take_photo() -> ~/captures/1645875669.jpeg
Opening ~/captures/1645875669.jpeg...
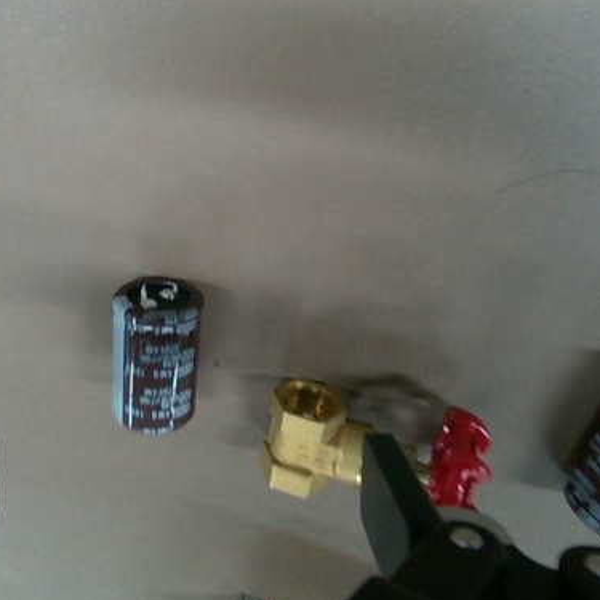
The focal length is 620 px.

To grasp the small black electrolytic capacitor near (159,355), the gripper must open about 2.8 cm.
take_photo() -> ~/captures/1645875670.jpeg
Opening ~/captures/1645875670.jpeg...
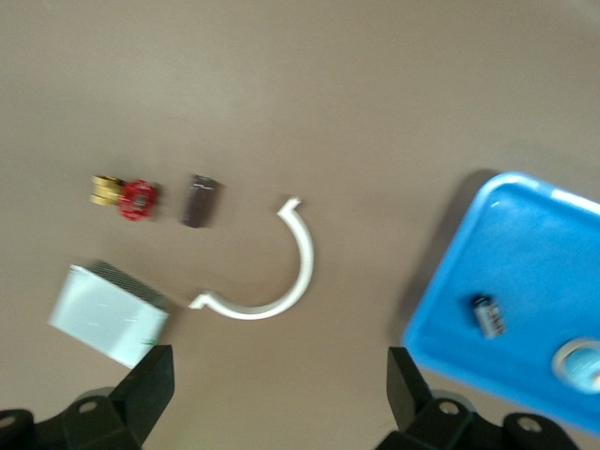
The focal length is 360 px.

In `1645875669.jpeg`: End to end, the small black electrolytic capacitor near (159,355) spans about 5.3 cm.
